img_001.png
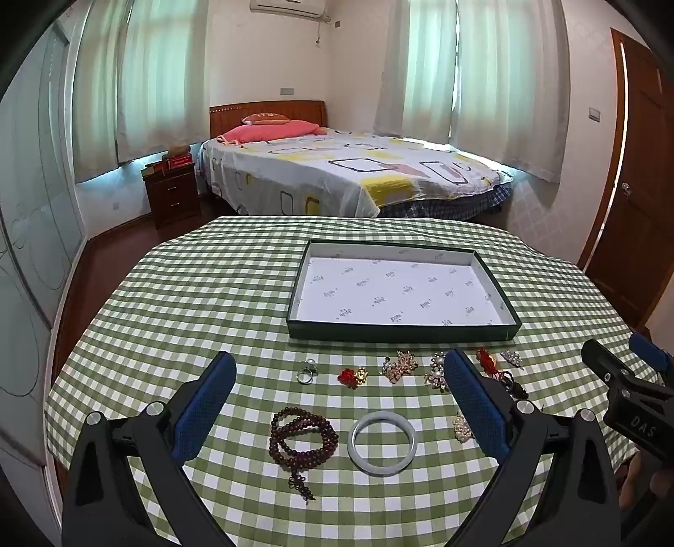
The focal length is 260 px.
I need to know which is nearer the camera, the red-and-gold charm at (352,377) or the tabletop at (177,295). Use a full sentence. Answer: In the comparison between the red-and-gold charm at (352,377) and the tabletop at (177,295), the closer to the camera is the red-and-gold charm.
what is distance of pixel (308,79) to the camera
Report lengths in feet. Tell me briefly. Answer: The scene depth at pixel (308,79) is 7.4 ft.
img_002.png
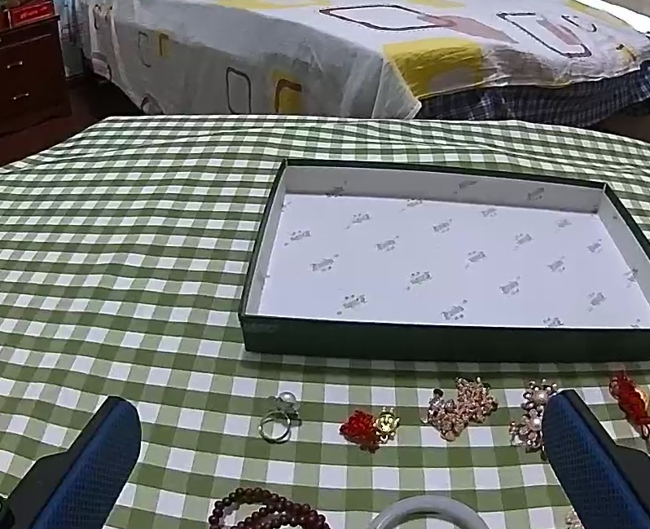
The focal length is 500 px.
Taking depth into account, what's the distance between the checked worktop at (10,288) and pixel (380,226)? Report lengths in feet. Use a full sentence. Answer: As the crow flies, the checked worktop at (10,288) to pixel (380,226) is 1.1 ft.
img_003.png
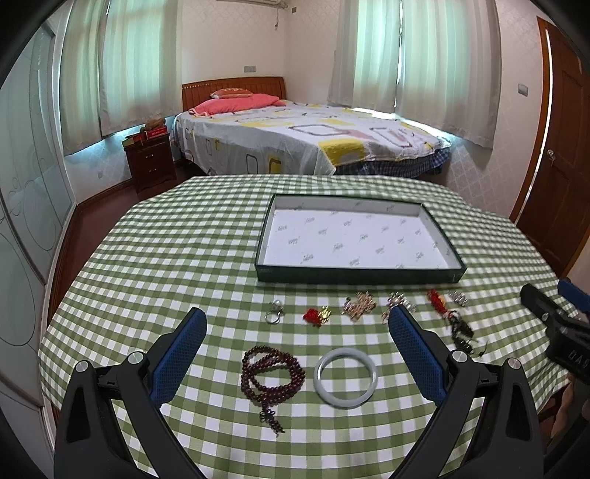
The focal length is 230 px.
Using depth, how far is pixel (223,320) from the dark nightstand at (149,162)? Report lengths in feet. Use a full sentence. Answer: From pixel (223,320) to the dark nightstand at (149,162) it is 6.9 ft.
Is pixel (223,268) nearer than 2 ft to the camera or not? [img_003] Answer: Yes.
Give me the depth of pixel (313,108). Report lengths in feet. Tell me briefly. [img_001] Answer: The distance from the camera to pixel (313,108) is 8.0 ft.
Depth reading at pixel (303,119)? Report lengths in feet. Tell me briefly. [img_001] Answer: The camera is separated from pixel (303,119) by 8.0 ft.
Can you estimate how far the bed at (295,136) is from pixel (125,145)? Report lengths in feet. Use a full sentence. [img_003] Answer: Measured point to point, pixel (125,145) and the bed at (295,136) are 5.7 ft apart.
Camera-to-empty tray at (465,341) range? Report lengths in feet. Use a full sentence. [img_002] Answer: The range from the camera to the empty tray at (465,341) is 1.0 ft.
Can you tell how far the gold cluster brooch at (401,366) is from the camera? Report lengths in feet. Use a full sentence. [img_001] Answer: From the lens, the gold cluster brooch at (401,366) is about 1.0 ft away.
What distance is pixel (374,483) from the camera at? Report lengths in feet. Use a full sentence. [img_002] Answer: The distance between the camera and pixel (374,483) comes out to 0.8 ft.
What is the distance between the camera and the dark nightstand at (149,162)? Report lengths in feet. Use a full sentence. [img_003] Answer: As far as I can tell, the dark nightstand at (149,162) is 5.5 ft from the camera.
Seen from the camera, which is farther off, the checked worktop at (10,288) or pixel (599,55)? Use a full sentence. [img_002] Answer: Of the two, the checked worktop at (10,288) and pixel (599,55), the farther is pixel (599,55).
